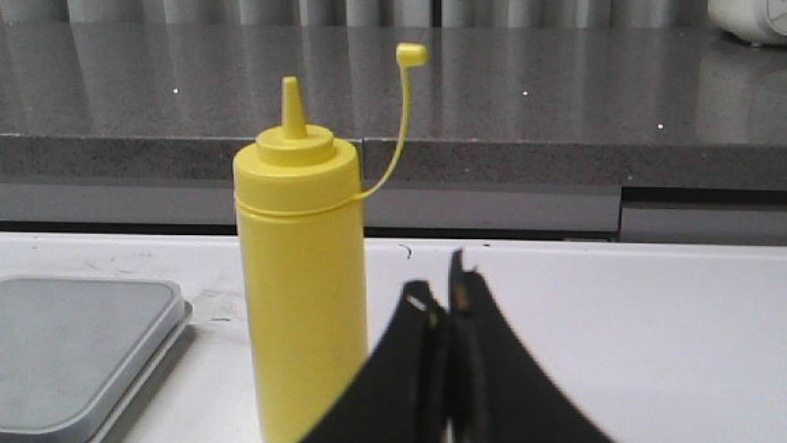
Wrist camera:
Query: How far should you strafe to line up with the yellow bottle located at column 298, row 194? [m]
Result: Left: 0.067 m
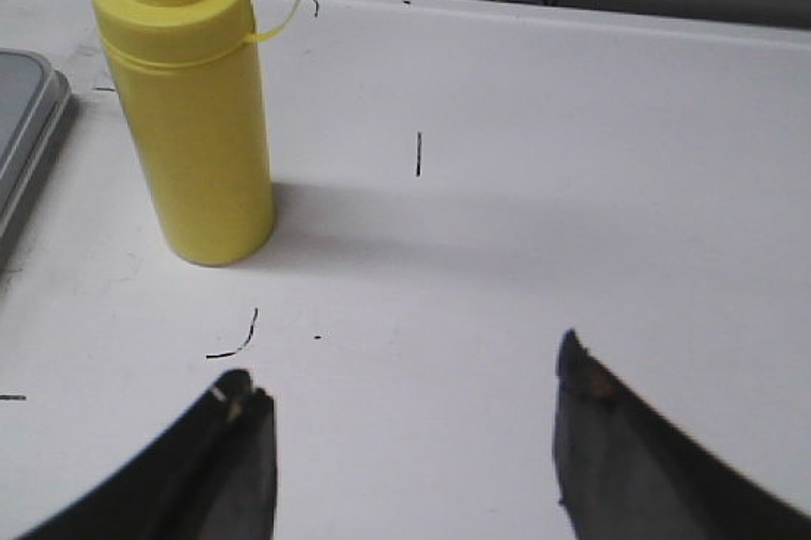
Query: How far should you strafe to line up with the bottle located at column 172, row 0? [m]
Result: Left: 0.089 m
